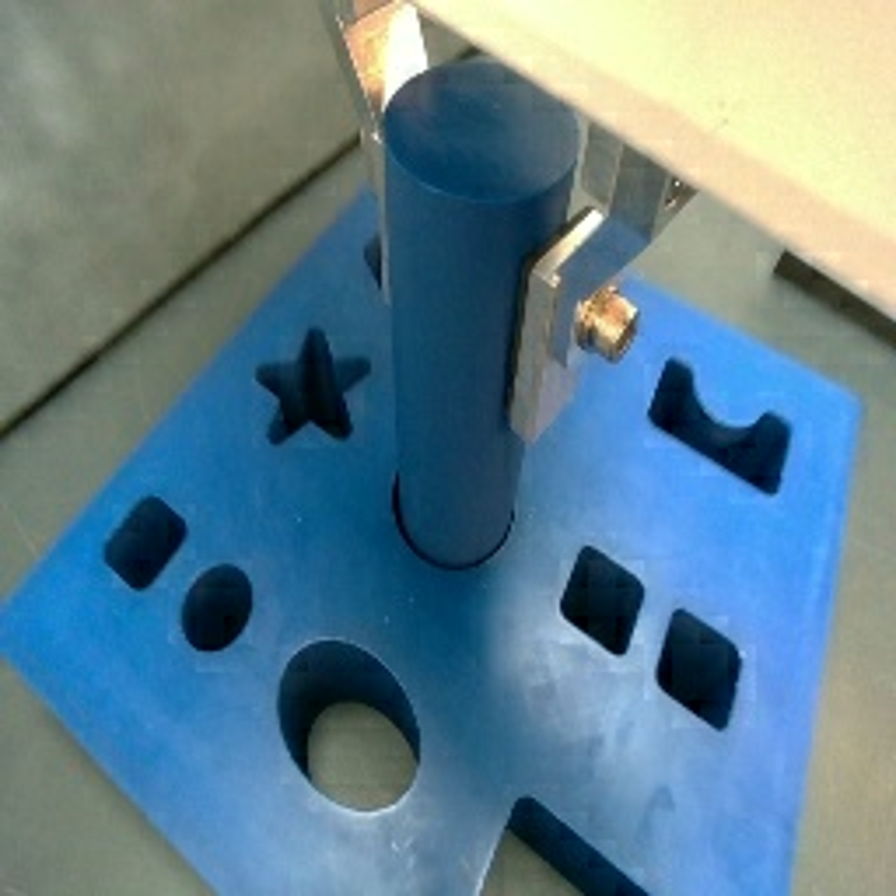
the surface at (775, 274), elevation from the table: 0.0 centimeters
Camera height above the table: 21.8 centimeters
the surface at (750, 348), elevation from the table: 5.0 centimeters
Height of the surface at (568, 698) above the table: 5.0 centimeters
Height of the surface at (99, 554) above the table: 5.0 centimeters
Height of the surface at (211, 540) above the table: 5.0 centimeters
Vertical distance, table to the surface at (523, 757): 5.0 centimeters
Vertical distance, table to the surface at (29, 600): 5.0 centimeters
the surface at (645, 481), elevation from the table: 5.0 centimeters
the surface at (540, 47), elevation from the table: 18.3 centimeters
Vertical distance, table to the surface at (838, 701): 0.0 centimeters
